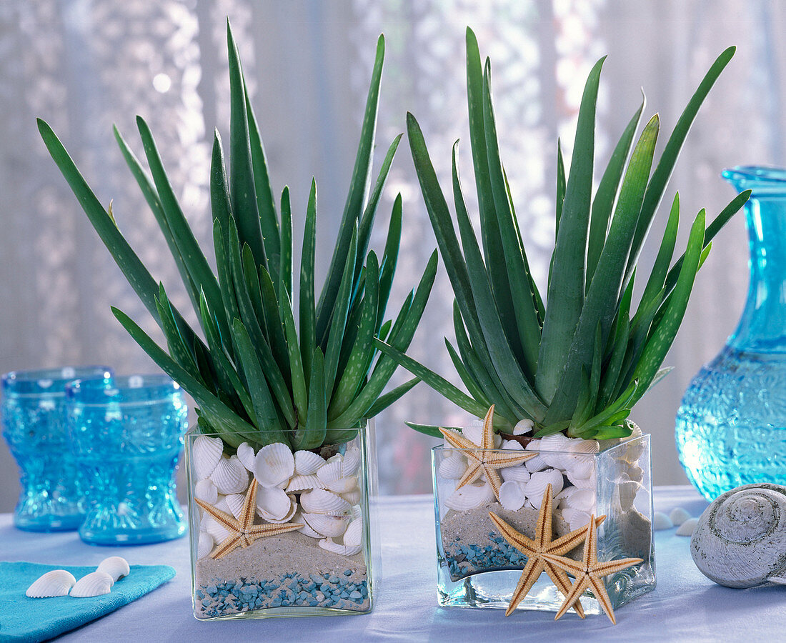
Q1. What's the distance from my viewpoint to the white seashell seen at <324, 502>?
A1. approx. 27.4 in

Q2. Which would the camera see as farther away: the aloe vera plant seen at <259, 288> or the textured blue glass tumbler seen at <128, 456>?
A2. the textured blue glass tumbler

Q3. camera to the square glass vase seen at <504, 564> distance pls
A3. approx. 27.2 in

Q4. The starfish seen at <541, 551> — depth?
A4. approx. 26.4 in

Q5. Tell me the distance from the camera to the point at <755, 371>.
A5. approx. 32.8 in

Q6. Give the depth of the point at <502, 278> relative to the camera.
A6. approx. 29.0 in

